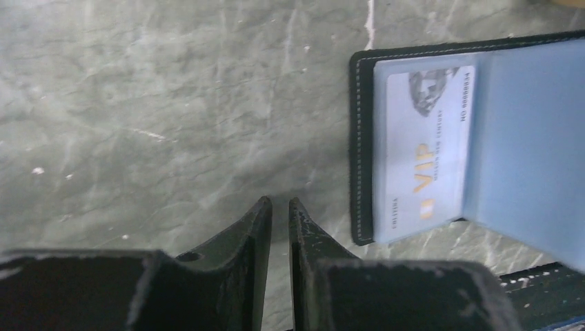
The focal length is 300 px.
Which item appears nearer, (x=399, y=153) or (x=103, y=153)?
(x=103, y=153)

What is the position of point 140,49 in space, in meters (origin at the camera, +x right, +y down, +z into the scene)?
(-0.061, -0.047, 0.118)

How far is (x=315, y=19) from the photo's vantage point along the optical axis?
0.432 feet

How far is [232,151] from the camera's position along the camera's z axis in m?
0.14

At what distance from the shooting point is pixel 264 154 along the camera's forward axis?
145mm

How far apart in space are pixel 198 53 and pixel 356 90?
0.07m

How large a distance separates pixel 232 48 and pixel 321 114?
50 mm

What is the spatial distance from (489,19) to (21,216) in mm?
241

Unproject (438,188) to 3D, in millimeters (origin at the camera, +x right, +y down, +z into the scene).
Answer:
(81, 12, 164)

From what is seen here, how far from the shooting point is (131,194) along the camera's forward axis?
0.441 feet

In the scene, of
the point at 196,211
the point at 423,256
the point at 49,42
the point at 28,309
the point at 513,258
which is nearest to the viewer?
the point at 28,309

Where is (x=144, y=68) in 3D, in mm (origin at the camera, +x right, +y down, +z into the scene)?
(-60, -40, 121)

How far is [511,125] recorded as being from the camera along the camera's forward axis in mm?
144

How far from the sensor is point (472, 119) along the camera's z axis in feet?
0.52

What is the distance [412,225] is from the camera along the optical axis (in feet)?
0.55

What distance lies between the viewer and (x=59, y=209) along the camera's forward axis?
0.13m

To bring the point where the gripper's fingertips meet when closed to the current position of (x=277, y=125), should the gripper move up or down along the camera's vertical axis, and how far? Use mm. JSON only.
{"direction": "up", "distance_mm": 38}

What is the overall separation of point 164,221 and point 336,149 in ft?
0.30

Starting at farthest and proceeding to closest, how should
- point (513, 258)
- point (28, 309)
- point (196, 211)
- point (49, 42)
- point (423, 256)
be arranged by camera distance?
point (513, 258) > point (423, 256) > point (196, 211) > point (49, 42) > point (28, 309)

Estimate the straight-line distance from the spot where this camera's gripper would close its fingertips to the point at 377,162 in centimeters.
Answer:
5.4

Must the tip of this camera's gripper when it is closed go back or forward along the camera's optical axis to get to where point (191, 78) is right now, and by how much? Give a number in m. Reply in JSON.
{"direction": "back", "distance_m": 0.023}

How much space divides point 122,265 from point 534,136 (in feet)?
0.55

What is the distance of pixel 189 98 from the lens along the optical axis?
129mm

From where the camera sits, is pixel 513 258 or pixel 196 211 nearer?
pixel 196 211

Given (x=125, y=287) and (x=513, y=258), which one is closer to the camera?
(x=125, y=287)

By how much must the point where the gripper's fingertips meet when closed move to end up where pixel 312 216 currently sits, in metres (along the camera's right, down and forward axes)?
(0.017, 0.009, 0.012)

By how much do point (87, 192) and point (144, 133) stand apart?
0.119ft
